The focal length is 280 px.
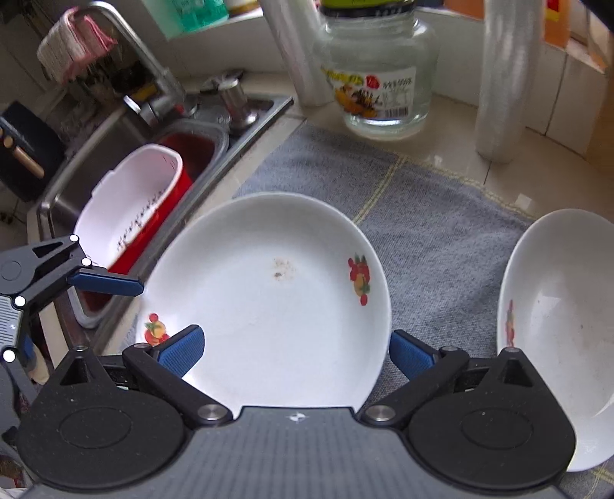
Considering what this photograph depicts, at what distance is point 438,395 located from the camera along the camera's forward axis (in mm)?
66

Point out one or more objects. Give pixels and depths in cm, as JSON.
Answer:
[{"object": "sink", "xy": [96, 154], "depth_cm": 60.7}]

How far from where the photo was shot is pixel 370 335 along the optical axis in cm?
14.5

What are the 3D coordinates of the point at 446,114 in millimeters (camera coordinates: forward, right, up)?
(248, 162, 160)

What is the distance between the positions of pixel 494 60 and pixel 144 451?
273 mm

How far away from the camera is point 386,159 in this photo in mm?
238

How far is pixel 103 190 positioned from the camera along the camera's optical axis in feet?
1.27

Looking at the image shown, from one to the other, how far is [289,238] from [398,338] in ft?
0.39

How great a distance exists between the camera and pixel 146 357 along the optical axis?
0.268 feet

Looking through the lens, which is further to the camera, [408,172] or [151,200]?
[151,200]

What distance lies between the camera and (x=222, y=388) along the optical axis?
0.590 ft

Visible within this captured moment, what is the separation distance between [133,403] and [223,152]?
0.32 meters

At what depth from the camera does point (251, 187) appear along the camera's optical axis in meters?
0.27

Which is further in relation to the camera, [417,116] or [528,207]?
[417,116]

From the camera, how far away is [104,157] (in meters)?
0.63

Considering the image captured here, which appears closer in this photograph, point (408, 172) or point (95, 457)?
point (95, 457)

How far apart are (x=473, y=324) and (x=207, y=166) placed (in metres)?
0.33

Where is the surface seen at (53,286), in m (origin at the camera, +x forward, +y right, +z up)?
(0.138, -0.163, -0.015)
